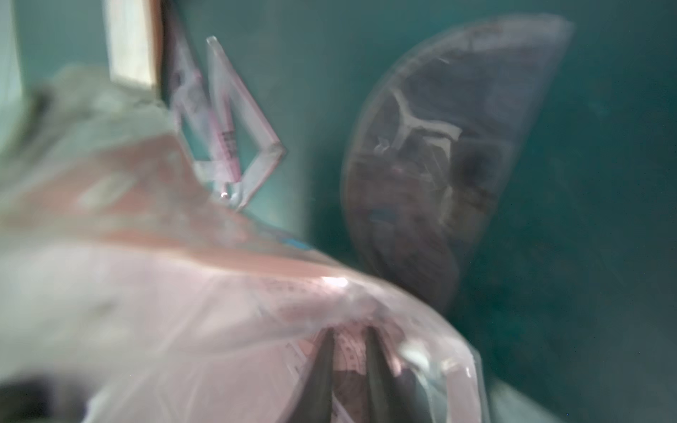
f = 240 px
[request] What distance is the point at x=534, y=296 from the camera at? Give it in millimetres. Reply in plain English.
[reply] Its depth is about 77 mm.
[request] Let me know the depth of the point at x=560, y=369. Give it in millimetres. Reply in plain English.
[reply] Maybe 76 mm.
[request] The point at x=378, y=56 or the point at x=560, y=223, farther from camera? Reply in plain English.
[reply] The point at x=378, y=56 lies farther out.
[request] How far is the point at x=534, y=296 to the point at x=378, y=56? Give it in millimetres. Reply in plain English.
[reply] Estimated: 97 mm.
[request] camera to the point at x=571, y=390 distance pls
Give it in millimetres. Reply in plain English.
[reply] 75 mm.
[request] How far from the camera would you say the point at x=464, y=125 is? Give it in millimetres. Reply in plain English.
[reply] 81 mm or so.
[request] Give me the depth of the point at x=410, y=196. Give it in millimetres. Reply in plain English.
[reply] 93 mm from the camera.
